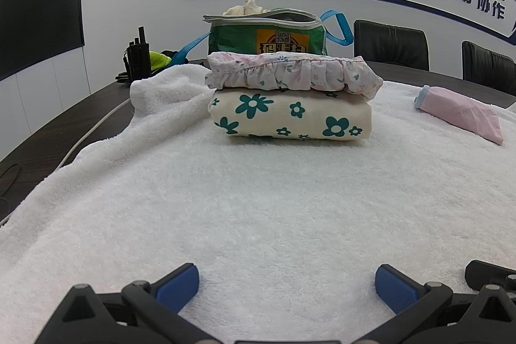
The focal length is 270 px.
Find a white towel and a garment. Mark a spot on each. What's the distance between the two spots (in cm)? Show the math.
White towel: at (287, 228), depth ≈ 18.2 cm
Garment: at (242, 111), depth ≈ 25.0 cm
Gap in the image plane ≈ 11.4 cm
Depth gap = 25.0 − 18.2 = 6.8 cm
Total distance = √(gap in the image plane² + depth gap²) = √(11.4² + 6.8²) = 13.3 cm
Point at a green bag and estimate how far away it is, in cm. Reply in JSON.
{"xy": [280, 29], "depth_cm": 51.1}
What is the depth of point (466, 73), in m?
1.223
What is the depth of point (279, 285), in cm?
14.6
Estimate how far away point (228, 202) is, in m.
0.202
